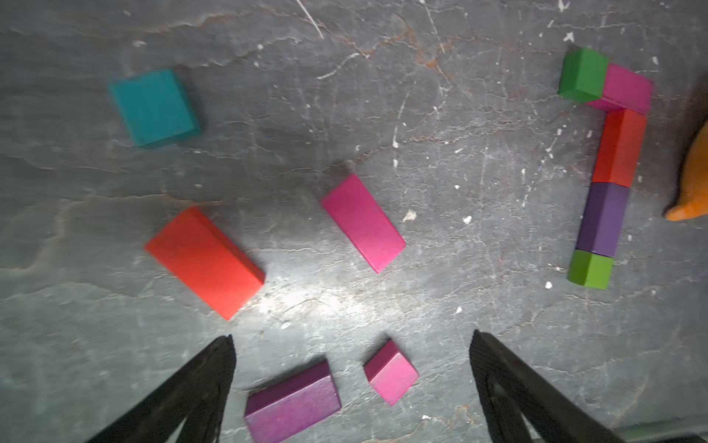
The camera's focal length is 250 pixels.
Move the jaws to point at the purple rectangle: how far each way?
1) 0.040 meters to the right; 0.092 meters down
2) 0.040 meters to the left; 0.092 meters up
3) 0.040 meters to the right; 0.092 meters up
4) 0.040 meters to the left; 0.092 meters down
4
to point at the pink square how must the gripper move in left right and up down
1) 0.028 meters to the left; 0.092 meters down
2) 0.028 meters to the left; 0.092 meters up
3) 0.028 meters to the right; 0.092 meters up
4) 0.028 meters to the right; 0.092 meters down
4
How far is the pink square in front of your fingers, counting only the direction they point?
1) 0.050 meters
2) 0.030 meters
1
